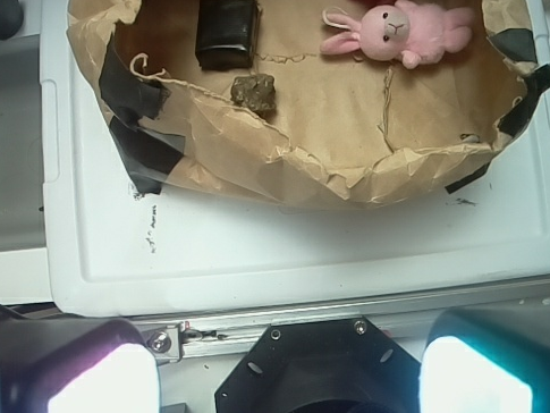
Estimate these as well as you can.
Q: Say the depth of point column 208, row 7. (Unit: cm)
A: 27.3cm.
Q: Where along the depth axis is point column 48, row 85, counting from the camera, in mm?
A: 293mm.
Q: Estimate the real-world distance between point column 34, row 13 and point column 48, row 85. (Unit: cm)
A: 7.9cm.
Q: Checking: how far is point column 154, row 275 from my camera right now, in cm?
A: 28.4cm.
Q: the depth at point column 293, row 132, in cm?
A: 29.0cm.
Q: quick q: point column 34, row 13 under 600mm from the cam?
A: Yep.
